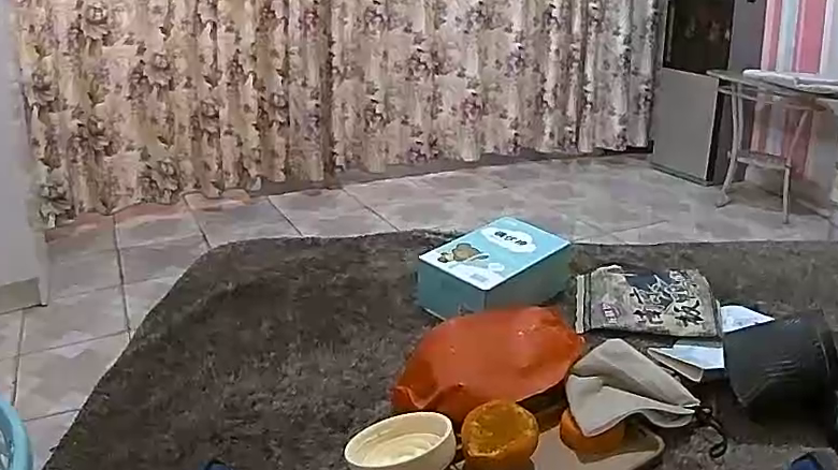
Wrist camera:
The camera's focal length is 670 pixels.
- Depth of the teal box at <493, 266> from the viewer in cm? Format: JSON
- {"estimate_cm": 50.7}
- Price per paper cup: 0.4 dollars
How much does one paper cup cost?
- 0.4 dollars
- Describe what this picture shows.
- Several household items, including a light blue box, an orange bag, a pale bowl and a dark container, are grouped together in a room with long curtains.
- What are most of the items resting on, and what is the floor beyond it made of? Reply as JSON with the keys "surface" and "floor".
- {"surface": "dark fuzzy rug", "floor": "tiles"}
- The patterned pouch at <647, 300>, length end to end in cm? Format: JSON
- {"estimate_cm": 11.7}
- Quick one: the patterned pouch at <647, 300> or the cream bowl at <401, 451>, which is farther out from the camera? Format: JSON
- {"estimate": "patterned pouch"}
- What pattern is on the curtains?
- A floral pattern
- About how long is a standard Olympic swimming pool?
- A standard Olympic swimming pool is 50 metres long.
